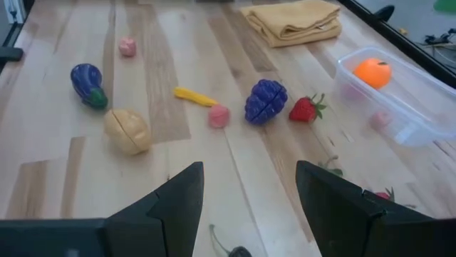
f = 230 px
[request] If the camera were pointing due south, would the small pink wrinkled fruit at (x=127, y=46) be west or east of the strawberry at (x=304, y=113)?
[reply] east
[request] If a vertical crop line were drawn between the eggplant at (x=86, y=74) and the orange fruit at (x=372, y=71), which side, left or right, should you keep to retain the orange fruit at (x=372, y=71)?
[reply] right
[request] If this photo were flipped top-to-bottom, which side of the eggplant would the orange fruit at (x=372, y=71) be on: right or left?
[reply] right
[request] If the left and right halves of the photo were swapped, would the tan cloth at (x=298, y=22) end up in the right half?
[reply] no
[request] A person faces the camera. To push the strawberry at (x=304, y=113) toward the small pink wrinkled fruit at (x=127, y=46), which way should they slide it, their left or right?
[reply] right
